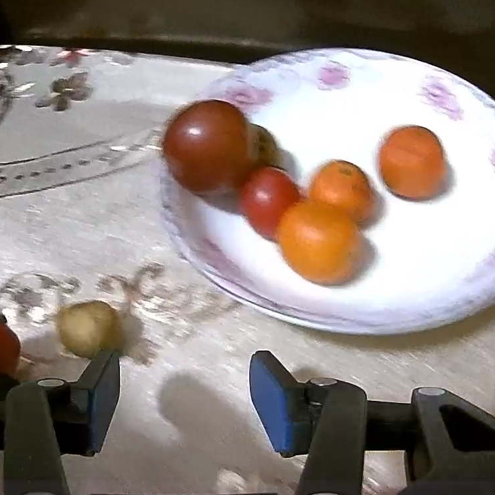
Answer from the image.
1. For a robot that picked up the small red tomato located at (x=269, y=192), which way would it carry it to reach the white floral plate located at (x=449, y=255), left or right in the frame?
right
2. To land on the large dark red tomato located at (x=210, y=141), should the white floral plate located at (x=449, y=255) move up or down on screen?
up
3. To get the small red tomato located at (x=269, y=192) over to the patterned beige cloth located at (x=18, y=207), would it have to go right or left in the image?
left
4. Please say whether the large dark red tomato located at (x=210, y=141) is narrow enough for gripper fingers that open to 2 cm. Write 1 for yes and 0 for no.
0
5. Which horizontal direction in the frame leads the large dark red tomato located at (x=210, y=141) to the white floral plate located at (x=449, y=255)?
right
